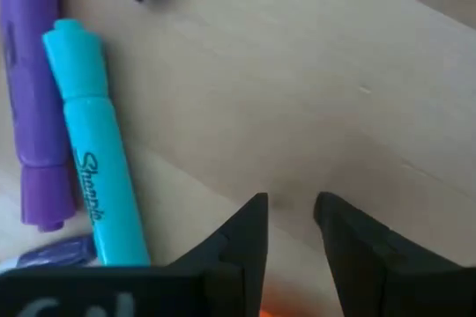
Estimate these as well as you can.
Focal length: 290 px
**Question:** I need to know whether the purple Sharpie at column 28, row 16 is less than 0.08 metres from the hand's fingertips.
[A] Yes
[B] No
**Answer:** [B] No

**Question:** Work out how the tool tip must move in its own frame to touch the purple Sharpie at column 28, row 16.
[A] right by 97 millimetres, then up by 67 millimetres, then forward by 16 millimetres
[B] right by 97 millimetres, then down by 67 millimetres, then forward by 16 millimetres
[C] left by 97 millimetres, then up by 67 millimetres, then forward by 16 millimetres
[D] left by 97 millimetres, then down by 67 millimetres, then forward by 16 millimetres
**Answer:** [C] left by 97 millimetres, then up by 67 millimetres, then forward by 16 millimetres

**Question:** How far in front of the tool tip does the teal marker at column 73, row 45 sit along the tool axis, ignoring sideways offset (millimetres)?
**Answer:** 10 millimetres

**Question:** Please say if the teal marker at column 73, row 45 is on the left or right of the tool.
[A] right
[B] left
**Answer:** [B] left

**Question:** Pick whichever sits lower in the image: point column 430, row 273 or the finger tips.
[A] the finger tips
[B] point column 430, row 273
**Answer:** [B] point column 430, row 273

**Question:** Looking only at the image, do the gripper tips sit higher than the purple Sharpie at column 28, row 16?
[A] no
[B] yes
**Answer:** [A] no

